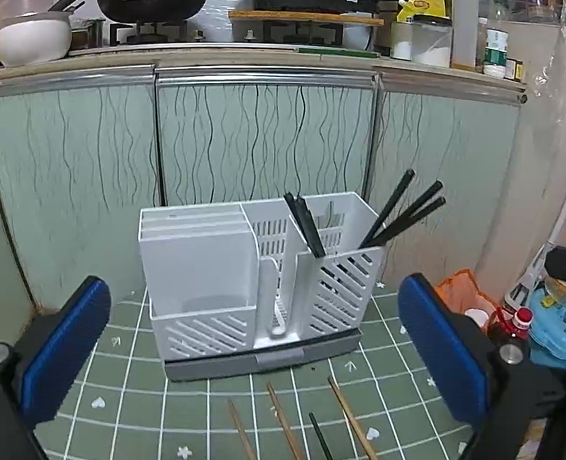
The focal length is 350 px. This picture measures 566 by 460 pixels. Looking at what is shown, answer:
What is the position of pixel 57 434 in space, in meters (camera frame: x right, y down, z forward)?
(-0.225, 0.227, 0.266)

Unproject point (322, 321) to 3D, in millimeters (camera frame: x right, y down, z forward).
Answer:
(46, 104, 388)

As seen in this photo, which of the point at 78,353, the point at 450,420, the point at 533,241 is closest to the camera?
the point at 78,353

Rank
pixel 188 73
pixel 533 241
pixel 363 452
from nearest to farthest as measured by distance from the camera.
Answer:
pixel 363 452, pixel 188 73, pixel 533 241

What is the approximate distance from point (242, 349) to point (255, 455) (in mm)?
120

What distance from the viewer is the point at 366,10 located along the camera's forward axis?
2.561 ft

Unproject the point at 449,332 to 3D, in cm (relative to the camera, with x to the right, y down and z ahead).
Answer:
(4.4, 2.8, 8.3)

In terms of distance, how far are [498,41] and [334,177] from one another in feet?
1.86

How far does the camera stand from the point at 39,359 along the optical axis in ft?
0.21

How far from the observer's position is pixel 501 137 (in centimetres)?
75.2

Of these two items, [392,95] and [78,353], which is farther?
[392,95]

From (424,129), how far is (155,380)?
2.282 feet

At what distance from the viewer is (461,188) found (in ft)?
2.64

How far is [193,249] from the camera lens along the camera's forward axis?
0.31m

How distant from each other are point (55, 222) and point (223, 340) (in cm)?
62.1

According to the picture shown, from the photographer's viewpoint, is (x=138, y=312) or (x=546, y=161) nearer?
(x=138, y=312)

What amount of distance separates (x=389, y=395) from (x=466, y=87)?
2.173ft

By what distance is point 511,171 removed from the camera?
0.80m

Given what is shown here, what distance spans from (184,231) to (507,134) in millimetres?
842

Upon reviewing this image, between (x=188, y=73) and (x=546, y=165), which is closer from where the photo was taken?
(x=188, y=73)

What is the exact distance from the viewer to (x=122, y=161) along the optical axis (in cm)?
67.0

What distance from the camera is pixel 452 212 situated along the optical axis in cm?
83.6

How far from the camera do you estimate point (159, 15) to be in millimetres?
730
